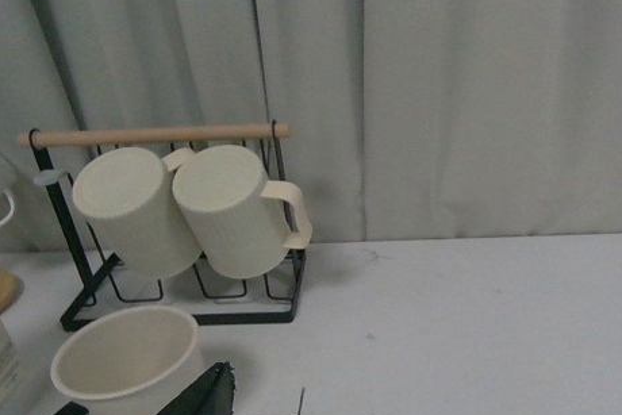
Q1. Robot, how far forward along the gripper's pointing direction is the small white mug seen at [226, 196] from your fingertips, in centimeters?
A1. 31.1 cm

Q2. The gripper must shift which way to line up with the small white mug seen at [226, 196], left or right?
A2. Left

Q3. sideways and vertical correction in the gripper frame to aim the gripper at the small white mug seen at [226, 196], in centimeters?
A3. Left 13.6 cm / down 11.1 cm

